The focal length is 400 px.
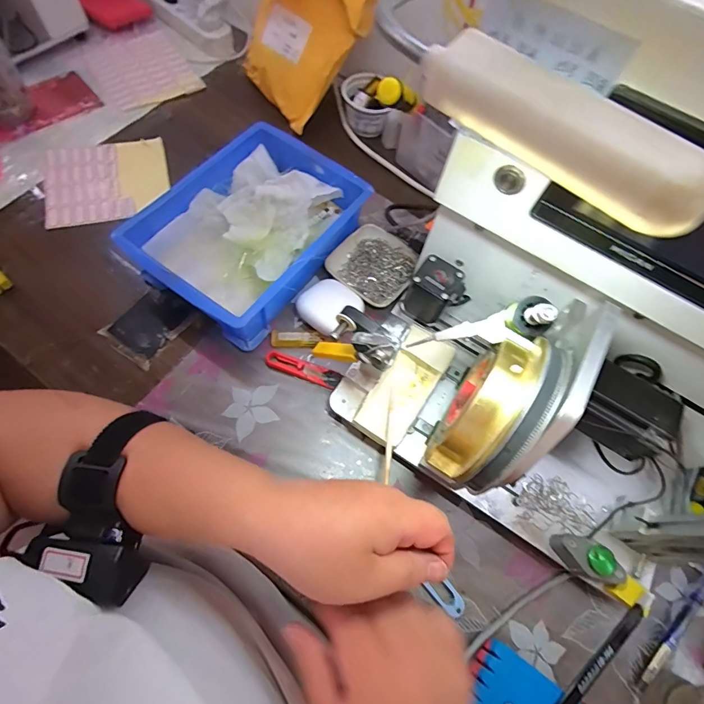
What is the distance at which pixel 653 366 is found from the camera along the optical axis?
34.4cm

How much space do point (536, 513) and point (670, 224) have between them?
0.36 meters

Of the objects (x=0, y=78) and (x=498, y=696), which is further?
(x=0, y=78)

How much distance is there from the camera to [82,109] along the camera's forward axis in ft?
2.00

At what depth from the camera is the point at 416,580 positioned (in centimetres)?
24.0

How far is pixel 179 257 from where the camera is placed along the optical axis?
499mm

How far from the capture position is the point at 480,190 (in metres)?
0.28

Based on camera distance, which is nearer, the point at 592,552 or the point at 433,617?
the point at 433,617

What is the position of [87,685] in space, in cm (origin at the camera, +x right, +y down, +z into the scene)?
(-13.4, 16.9, 20.2)

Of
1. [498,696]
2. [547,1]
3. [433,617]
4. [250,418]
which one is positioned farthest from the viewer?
[250,418]

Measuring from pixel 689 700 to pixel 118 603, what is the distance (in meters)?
0.46

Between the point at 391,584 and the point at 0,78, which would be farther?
the point at 0,78

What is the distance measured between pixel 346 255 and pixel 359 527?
367mm

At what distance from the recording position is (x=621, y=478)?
412 mm

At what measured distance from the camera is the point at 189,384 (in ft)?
1.44

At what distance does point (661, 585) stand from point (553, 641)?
0.13 m

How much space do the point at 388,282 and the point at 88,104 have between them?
0.55 meters

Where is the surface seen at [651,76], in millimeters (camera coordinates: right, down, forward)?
(139, -128, 186)

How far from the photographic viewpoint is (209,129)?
0.67 metres

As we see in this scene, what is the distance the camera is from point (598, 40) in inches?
7.35

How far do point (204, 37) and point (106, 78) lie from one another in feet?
0.61

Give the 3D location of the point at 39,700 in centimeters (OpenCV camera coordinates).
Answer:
(-14.4, 16.0, 18.4)

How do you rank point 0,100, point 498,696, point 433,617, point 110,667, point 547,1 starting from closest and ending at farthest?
1. point 547,1
2. point 110,667
3. point 433,617
4. point 498,696
5. point 0,100
